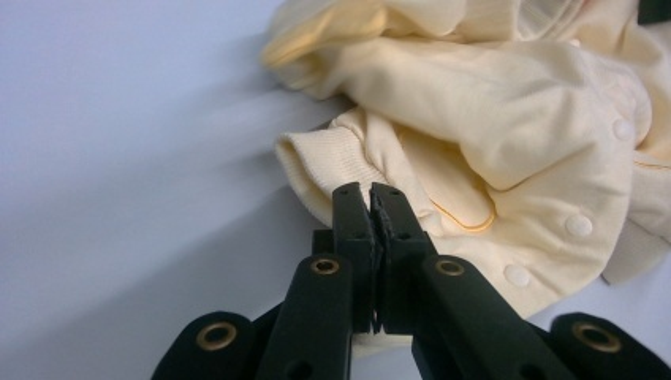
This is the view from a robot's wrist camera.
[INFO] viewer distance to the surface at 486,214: 16.3 cm
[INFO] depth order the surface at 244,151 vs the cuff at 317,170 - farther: the surface at 244,151
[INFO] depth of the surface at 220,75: 16.7 cm
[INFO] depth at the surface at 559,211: 14.4 cm
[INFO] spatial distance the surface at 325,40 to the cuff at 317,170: 7.2 cm
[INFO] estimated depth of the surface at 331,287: 6.5 cm
